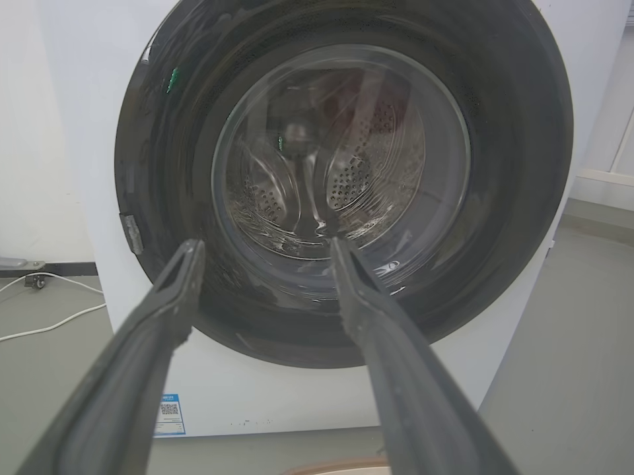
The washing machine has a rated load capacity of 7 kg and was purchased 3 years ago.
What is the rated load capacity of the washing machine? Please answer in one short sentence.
The rated load capacity of the washing machine is 7 kg.
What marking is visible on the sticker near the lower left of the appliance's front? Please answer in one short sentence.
The sticker bears a square code resembling a QR code.
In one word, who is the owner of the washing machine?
Unknown
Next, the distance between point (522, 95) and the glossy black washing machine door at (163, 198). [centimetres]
37.8
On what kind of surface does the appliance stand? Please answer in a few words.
A plain grey floor
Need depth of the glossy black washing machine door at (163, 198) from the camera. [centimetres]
32.5
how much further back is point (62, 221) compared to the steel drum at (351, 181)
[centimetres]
47.6
